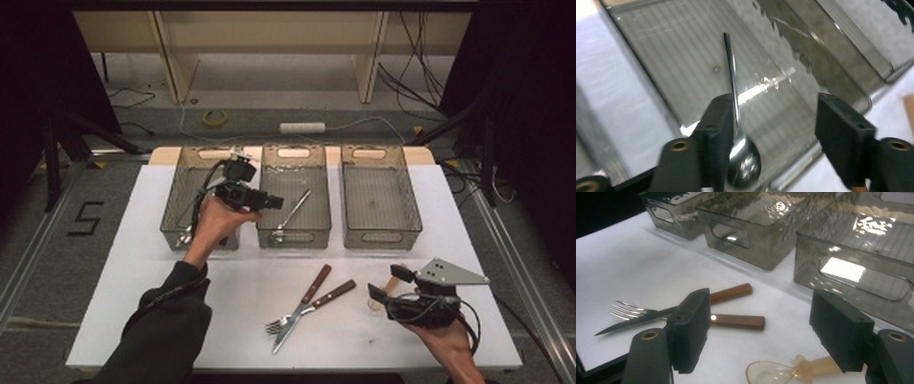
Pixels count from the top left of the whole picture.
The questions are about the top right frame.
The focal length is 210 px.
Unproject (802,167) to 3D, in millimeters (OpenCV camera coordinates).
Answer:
(63, 78, 225)

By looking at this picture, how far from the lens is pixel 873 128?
68 mm

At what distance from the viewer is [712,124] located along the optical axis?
0.08 m

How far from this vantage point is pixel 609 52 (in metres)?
0.23

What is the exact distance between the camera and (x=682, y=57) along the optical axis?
245mm

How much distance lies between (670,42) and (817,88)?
19.3 cm

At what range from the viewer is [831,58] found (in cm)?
30.4

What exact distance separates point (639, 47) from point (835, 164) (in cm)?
23.2

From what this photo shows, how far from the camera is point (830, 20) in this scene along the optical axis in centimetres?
34.0

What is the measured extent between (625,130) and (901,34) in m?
0.38

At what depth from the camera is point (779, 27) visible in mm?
301

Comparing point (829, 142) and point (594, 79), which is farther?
point (594, 79)

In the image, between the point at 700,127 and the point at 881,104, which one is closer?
the point at 700,127

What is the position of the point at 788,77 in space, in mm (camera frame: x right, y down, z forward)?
(57, -24, 268)

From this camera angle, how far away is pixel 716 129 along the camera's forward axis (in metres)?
0.07

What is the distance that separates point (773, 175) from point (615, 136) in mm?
154

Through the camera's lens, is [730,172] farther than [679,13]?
No

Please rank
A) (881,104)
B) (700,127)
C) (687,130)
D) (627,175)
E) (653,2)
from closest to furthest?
1. (700,127)
2. (627,175)
3. (687,130)
4. (653,2)
5. (881,104)

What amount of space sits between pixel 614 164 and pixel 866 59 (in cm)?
35.5

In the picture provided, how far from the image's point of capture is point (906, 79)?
0.33m

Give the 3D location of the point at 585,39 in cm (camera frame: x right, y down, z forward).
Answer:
(-16.6, -5.8, 22.6)

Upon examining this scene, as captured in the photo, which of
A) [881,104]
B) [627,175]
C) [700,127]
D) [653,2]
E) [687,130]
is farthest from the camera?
[881,104]

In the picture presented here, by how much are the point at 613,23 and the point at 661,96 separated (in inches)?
4.13
